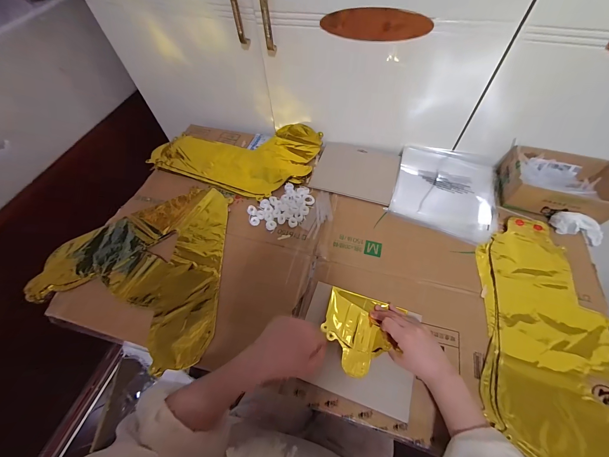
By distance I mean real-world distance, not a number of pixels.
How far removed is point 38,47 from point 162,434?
1076 millimetres

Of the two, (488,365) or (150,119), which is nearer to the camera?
(488,365)

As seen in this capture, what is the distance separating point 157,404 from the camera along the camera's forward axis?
34.4 centimetres

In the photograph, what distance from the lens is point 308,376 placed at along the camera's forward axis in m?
0.35

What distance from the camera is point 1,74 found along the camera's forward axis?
0.67 meters

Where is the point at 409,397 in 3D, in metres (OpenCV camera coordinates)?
(0.162, 0.262, 0.411)

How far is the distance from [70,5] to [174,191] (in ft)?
2.50

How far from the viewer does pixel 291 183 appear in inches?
24.98

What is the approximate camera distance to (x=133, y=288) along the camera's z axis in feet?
1.73

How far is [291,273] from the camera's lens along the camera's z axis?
525mm

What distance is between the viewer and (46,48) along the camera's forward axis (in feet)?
2.58

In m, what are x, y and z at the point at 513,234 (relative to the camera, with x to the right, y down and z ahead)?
(0.422, 0.012, 0.536)

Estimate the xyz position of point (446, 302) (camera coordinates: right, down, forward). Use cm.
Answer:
(25.8, 13.4, 48.3)

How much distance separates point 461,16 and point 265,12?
14.69 inches

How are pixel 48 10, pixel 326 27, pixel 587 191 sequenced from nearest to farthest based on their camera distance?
pixel 326 27, pixel 587 191, pixel 48 10

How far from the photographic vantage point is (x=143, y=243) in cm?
57.0

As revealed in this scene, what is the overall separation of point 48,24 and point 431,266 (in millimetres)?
1231

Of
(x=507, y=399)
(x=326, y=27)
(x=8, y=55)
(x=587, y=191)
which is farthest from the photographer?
(x=8, y=55)

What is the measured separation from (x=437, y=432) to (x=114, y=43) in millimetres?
1176

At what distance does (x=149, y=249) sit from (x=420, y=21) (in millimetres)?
671

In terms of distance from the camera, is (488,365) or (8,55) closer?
(488,365)

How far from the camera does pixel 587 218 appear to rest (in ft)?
1.71

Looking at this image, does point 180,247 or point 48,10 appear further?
point 48,10
